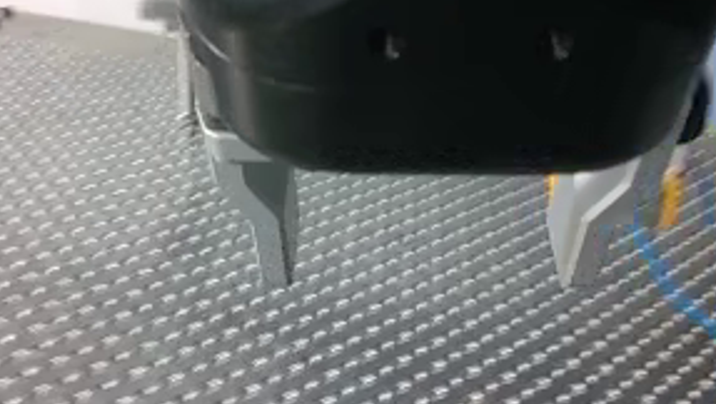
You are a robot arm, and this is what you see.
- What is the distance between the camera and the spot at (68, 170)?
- approx. 53.8 cm
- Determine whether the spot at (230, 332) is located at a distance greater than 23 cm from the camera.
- yes
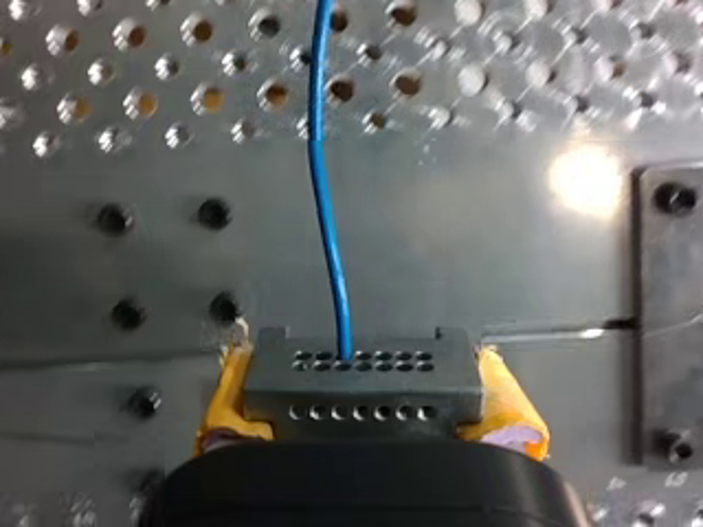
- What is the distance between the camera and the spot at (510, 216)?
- approx. 20.6 cm
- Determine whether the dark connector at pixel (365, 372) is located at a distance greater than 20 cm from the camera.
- no
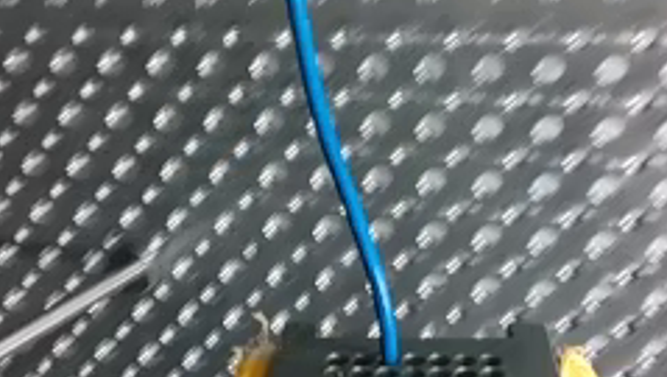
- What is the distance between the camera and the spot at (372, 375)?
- approx. 11.6 cm
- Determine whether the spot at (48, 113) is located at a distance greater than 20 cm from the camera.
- yes
